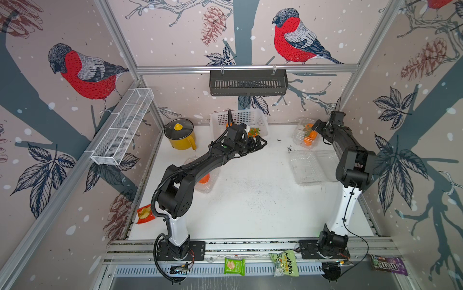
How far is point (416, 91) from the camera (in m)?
0.623
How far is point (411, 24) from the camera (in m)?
0.660
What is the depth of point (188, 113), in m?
1.208
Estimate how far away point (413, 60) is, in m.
0.637
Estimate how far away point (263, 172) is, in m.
0.988
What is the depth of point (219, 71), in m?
0.934
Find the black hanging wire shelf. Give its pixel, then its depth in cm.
(222, 82), 95.3 cm
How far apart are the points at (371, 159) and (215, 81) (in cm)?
78.0
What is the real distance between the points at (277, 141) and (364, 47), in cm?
65.6
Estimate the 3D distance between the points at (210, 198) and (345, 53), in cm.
101.8
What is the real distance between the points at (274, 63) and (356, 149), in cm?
59.7
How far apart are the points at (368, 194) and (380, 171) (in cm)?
16.8
